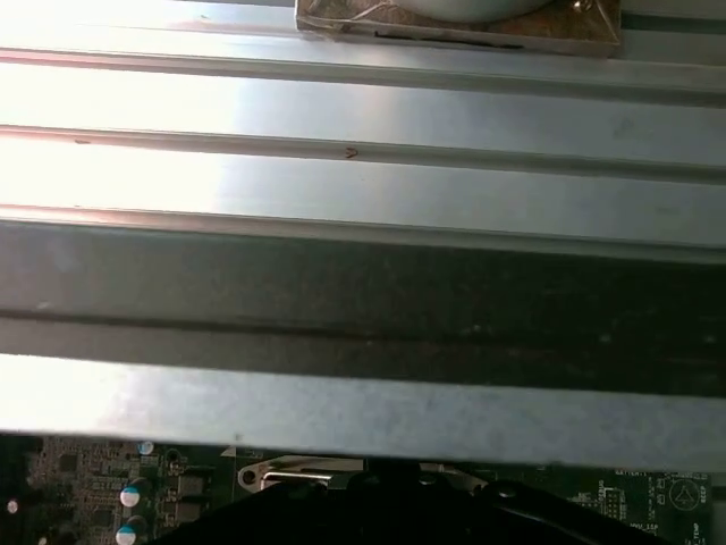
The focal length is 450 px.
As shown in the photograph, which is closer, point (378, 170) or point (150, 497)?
point (150, 497)

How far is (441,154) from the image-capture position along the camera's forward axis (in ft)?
0.731

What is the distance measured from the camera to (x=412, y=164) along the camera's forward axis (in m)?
0.223

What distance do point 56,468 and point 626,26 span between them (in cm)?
33.6

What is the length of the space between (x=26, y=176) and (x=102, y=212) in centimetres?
4.1

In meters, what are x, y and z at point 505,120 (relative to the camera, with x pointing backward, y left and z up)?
(-0.222, -0.072, 0.078)

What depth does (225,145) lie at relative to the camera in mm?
222

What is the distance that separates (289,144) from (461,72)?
3.67 inches

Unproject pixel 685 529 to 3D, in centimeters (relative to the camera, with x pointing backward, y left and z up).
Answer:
(-18.2, -13.3, -10.3)

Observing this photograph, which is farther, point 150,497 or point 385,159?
point 385,159

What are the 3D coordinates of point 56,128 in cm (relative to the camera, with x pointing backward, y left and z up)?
(-21.9, 15.0, 7.3)

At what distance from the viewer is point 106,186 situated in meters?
0.217

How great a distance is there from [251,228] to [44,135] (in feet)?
0.373

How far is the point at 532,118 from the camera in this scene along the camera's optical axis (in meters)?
0.222

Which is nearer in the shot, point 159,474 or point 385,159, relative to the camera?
point 159,474

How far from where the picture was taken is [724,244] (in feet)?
0.708

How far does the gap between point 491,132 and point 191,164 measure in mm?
149

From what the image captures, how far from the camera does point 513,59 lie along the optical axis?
0.226 m

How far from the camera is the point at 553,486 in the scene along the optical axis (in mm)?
183

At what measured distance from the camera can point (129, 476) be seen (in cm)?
18.2

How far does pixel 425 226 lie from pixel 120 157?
15.3 centimetres
